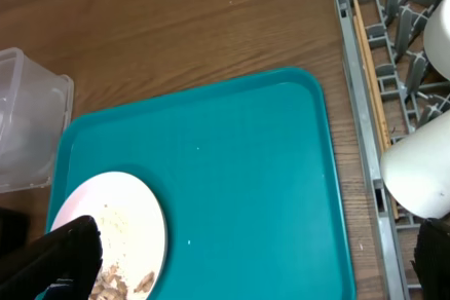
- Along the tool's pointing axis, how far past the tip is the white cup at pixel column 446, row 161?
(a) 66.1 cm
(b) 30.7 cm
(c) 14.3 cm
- (c)
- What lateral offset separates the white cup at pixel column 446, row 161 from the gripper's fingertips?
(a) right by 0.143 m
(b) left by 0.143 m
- (a)
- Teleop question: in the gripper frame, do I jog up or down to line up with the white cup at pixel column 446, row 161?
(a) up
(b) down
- (b)
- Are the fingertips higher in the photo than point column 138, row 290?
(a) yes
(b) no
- (a)
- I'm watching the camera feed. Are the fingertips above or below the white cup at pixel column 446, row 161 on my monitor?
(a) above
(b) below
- (b)
